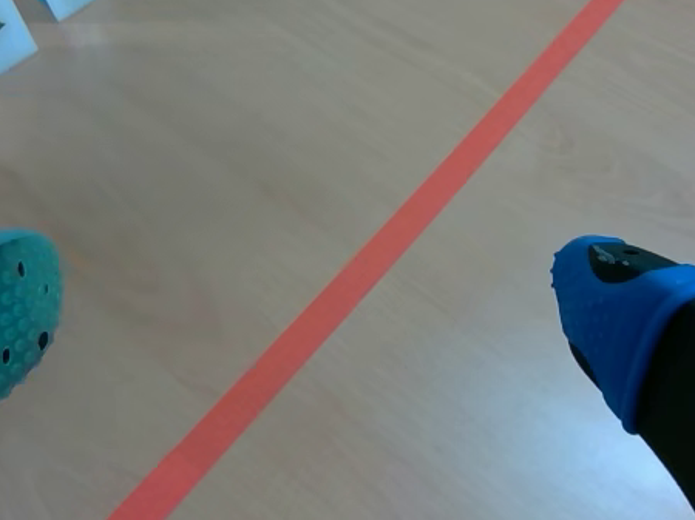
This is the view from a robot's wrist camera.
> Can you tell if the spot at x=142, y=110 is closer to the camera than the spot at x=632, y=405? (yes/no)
no
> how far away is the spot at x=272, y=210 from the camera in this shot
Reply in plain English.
Approximately 36.2 cm.
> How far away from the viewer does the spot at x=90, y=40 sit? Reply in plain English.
That's 43.7 cm.
